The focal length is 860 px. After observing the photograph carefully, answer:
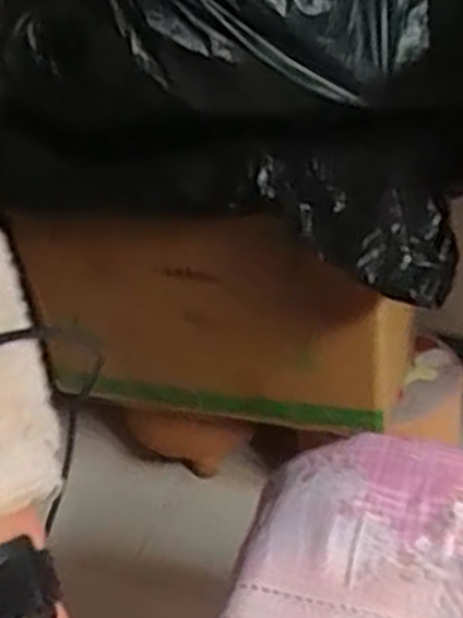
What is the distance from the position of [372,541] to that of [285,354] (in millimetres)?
430

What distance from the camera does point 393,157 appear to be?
3.458 feet

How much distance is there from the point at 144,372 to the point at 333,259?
41.8 cm

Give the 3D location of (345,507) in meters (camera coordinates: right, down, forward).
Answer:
(0.120, 0.208, 0.895)

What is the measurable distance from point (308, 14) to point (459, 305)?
762mm

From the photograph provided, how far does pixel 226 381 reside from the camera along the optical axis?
1295 mm

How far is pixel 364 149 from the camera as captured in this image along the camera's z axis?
1.038 meters

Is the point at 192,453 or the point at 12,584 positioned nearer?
the point at 12,584

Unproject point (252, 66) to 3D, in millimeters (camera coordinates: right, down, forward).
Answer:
(25, -280, 996)

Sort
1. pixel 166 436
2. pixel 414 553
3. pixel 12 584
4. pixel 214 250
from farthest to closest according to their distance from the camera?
pixel 166 436 > pixel 214 250 > pixel 414 553 > pixel 12 584

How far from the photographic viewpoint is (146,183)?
1.129 meters

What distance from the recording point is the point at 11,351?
1.164ft

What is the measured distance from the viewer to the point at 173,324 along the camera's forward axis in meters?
1.279

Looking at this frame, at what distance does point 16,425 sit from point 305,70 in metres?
0.765

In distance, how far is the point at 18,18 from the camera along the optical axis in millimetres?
1042

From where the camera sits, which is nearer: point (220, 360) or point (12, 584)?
point (12, 584)

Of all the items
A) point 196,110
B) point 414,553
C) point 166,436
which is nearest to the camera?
point 414,553

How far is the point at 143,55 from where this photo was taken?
0.995 m

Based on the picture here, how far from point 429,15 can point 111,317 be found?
61.1cm

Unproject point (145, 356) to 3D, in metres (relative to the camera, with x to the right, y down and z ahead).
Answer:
(-0.130, 0.073, 1.309)

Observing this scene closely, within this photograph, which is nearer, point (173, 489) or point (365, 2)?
point (365, 2)

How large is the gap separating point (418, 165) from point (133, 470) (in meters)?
0.877

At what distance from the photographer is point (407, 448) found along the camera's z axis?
3.158 feet
